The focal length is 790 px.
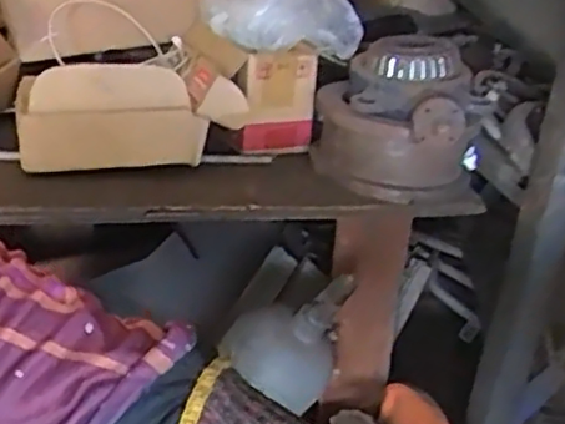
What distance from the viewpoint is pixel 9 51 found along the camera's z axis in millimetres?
1111

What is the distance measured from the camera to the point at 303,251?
1.35 meters

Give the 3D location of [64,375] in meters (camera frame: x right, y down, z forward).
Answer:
(-0.079, 0.060, 0.291)

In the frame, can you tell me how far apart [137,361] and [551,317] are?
3.638ft

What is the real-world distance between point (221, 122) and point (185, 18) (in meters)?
0.28

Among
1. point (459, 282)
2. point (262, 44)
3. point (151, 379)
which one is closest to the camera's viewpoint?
point (151, 379)

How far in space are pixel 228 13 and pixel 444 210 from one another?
0.44 meters

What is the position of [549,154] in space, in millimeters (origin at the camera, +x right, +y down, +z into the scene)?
(339, -74, 996)

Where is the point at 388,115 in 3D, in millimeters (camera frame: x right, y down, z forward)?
(131, -120, 977)

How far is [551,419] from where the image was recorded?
1.16 m

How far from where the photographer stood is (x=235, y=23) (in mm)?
1163

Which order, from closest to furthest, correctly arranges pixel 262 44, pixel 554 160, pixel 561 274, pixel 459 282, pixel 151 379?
pixel 151 379
pixel 554 160
pixel 262 44
pixel 561 274
pixel 459 282

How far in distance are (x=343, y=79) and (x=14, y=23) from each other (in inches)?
18.51

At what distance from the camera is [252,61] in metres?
1.07

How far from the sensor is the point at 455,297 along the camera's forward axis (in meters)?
1.42

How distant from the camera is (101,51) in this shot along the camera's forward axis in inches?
47.55

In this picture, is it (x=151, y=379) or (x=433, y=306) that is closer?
(x=151, y=379)

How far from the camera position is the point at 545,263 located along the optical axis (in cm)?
101.8

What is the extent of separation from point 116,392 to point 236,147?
0.80 m

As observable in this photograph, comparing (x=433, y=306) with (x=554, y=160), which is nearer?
(x=554, y=160)

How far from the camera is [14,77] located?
1.15m

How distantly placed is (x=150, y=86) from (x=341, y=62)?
11.23 inches

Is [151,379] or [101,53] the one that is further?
[101,53]
